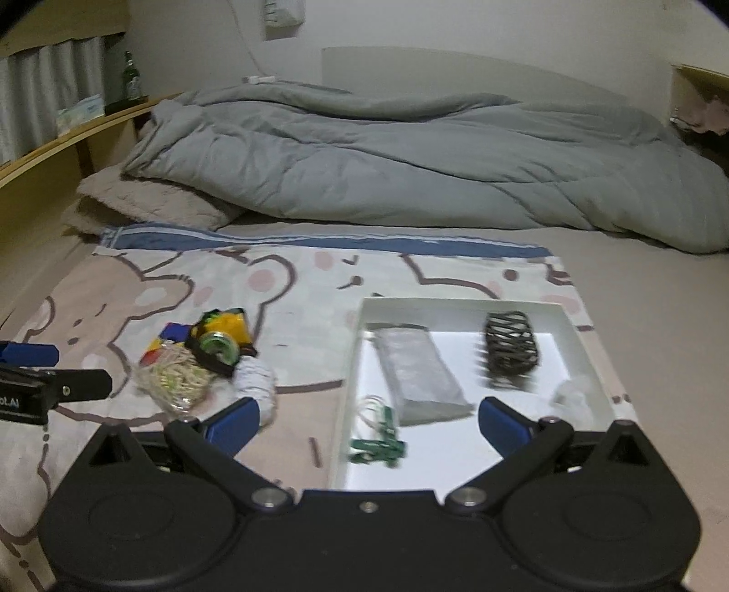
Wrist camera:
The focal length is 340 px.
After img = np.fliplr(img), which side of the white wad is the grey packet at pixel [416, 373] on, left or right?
Right
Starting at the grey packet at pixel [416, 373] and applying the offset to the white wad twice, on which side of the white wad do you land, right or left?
Right
